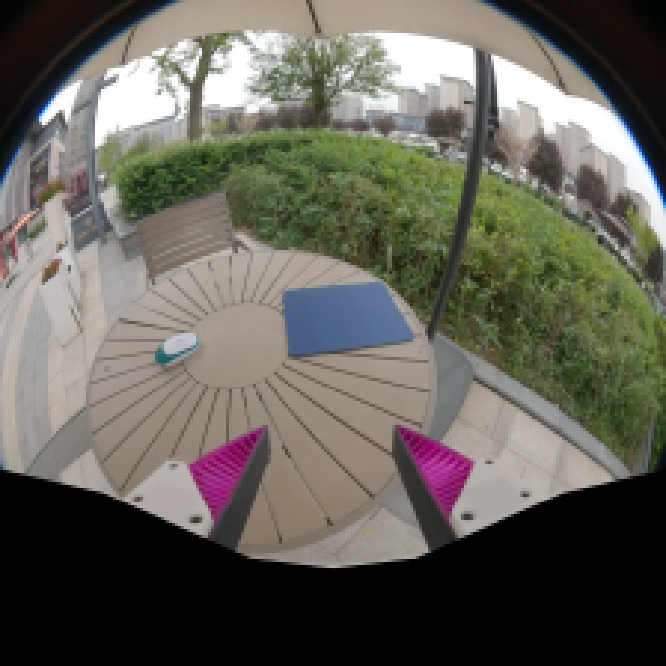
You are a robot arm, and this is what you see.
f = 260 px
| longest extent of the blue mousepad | 0.259 m |
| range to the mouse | 0.444 m |
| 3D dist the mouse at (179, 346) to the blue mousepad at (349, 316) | 0.358 m |
